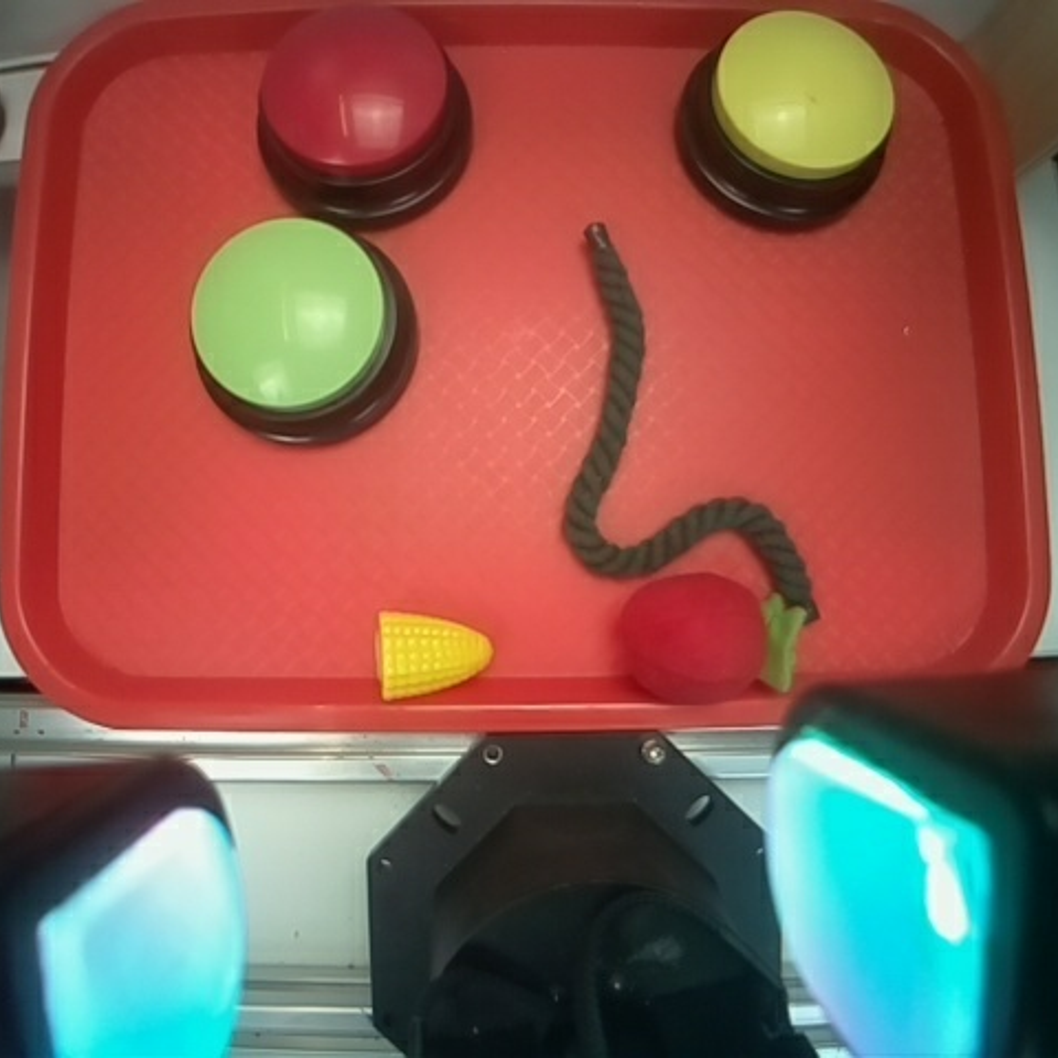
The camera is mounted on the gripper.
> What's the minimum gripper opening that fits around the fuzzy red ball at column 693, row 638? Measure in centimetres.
5.1 centimetres
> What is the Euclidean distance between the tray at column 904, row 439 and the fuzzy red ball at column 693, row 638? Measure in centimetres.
13.1 centimetres
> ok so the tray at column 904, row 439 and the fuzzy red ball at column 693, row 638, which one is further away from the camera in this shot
the tray
